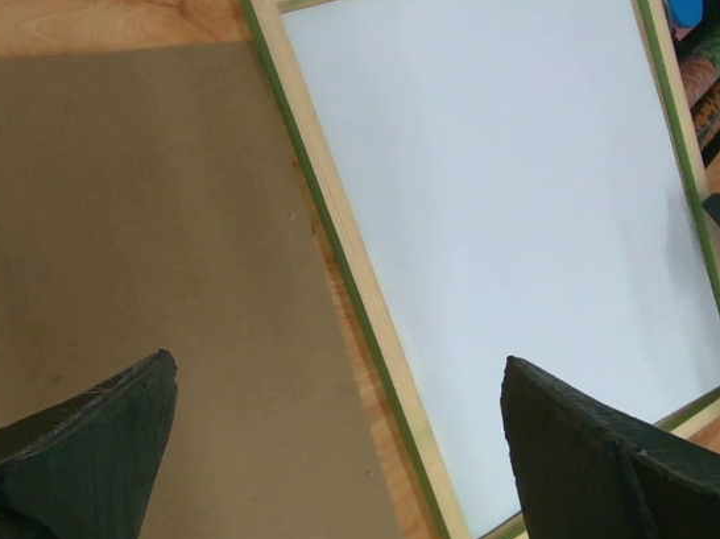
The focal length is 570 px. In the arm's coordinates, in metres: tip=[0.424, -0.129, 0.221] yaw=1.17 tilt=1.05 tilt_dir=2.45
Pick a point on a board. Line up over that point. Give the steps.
Board: pixel (484, 108)
Spot straight below the gripper: (178, 353)
Error right in the image ≈ 0.208 m
Error up in the image ≈ 0.179 m
Image right, in the arm's axes = (cos(yaw), sin(yaw)) = (cos(1.17), sin(1.17)) = (0.390, 0.921)
Image up, in the arm's axes = (-sin(yaw), cos(yaw)) = (-0.921, 0.390)
Move = error right × image right + error up × image up = 0.208 × (0.390, 0.921) + 0.179 × (-0.921, 0.390) = (-0.084, 0.261) m
Goal = tip + move = (0.424, -0.129) + (-0.084, 0.261) = (0.340, 0.132) m
Distance to move = √((-0.084)² + 0.261²) = 0.274 m
Lined up to begin with (within 0.02 m)? 0.274 ≥ 0.02, so no
